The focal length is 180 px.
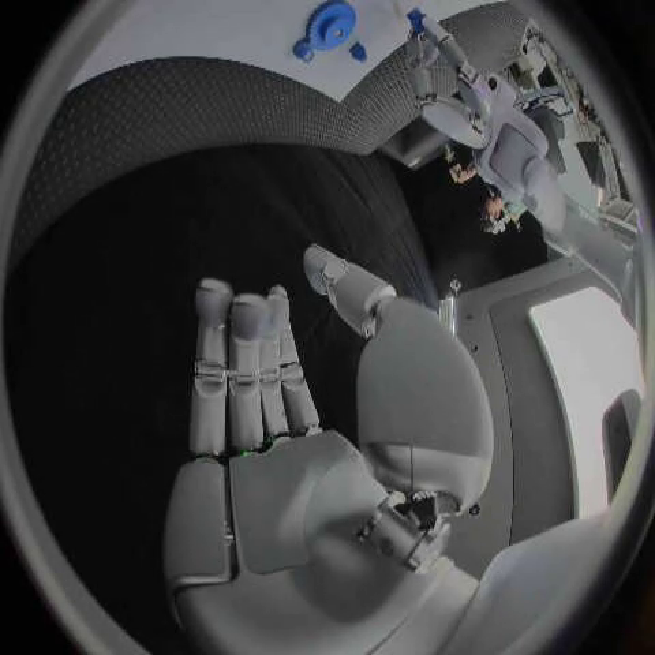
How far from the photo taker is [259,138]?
0.243m

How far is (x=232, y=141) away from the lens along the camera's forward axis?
0.208m

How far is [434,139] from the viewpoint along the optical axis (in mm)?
960

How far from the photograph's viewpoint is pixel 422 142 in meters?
0.990
